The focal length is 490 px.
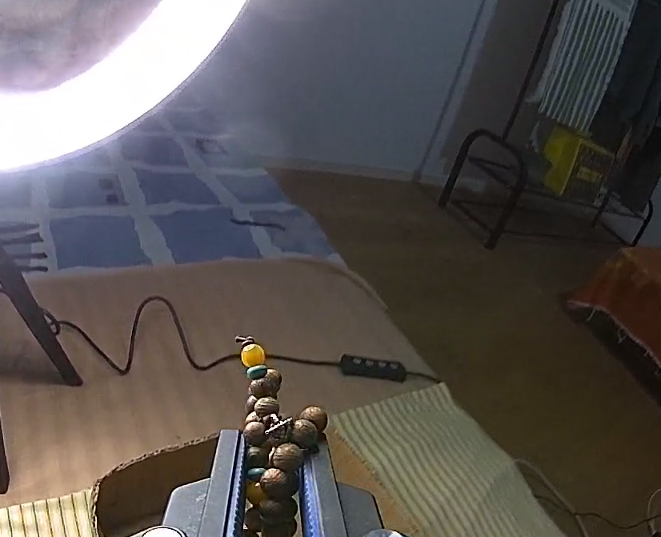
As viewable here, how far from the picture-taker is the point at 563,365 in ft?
4.307

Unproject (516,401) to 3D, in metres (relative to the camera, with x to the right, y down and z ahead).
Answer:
(0.458, 0.308, 1.106)

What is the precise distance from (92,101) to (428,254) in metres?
1.505

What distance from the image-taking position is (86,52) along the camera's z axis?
18.6cm

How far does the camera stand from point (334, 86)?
5.869 ft

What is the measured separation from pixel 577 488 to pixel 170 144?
1.120m

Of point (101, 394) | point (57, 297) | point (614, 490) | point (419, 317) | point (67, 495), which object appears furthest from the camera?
point (419, 317)

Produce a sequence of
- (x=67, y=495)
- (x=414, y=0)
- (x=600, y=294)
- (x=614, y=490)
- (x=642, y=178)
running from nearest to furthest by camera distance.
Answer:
(x=67, y=495) → (x=614, y=490) → (x=600, y=294) → (x=414, y=0) → (x=642, y=178)

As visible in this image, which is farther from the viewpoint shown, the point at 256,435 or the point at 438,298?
the point at 438,298

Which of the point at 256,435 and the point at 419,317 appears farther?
the point at 419,317

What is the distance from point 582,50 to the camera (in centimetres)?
166.1

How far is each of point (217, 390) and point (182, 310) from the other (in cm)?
11.0

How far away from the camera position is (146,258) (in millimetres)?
563

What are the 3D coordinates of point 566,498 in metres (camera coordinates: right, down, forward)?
(0.517, 0.463, 0.876)

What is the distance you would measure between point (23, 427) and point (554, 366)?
132.1 centimetres

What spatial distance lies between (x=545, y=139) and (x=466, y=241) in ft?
2.355

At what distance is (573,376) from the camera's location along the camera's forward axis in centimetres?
128.5

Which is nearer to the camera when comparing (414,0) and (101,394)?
(101,394)

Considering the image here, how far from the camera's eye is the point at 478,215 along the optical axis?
6.861ft

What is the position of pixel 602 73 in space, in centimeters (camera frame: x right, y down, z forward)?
(118.8, -86.0, 178.3)

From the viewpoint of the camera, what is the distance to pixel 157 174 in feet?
2.552

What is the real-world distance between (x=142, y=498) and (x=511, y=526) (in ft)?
1.024

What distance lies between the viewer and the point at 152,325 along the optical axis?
0.453 meters
